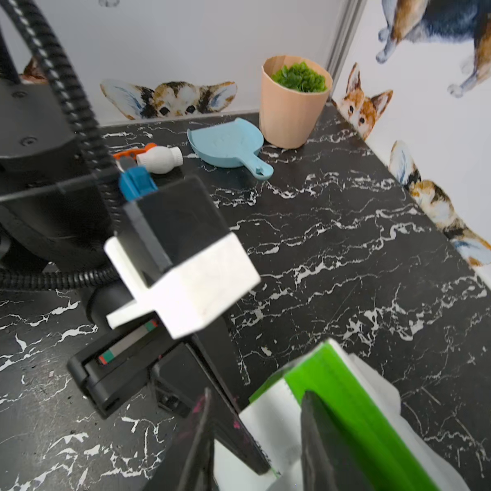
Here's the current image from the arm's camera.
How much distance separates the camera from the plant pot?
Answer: 497 millimetres.
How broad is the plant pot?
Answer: 120 millimetres or so.
